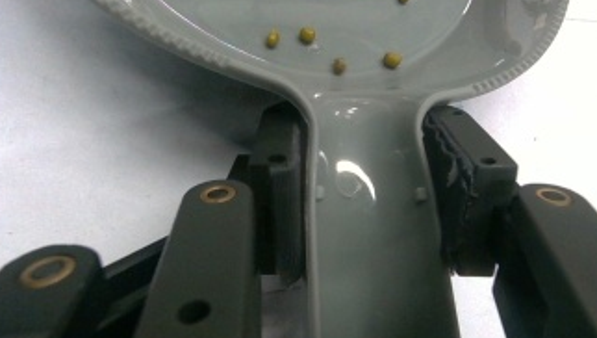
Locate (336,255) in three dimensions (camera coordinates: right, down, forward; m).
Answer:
(0.008, 0.018, 0.084)

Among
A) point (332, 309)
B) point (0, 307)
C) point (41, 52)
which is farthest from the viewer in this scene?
point (41, 52)

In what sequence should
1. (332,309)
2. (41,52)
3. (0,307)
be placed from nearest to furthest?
(0,307), (332,309), (41,52)

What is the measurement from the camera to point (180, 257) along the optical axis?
6.2 centimetres

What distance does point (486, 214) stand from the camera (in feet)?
0.252

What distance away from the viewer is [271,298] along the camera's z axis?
99 millimetres

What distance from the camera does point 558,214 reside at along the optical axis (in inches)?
2.67

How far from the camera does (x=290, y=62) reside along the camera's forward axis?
0.116 m

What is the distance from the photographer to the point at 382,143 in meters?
0.094

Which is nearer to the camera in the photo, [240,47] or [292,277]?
[292,277]

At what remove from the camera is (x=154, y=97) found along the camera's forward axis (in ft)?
0.355

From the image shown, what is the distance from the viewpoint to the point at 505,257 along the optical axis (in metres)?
0.076

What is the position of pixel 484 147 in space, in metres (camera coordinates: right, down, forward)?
(0.039, -0.004, 0.080)

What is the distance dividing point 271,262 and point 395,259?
26mm

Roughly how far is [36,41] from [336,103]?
0.247 feet

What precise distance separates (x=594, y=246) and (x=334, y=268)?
0.047m

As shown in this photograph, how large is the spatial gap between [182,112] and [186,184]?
0.066 feet

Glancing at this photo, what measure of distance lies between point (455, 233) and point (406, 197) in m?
0.013

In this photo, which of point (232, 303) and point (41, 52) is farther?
point (41, 52)

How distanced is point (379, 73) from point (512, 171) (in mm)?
60

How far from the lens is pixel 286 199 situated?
7.8 cm

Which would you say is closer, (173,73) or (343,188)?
(343,188)

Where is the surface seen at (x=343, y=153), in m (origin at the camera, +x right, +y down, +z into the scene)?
(0.011, -0.004, 0.093)
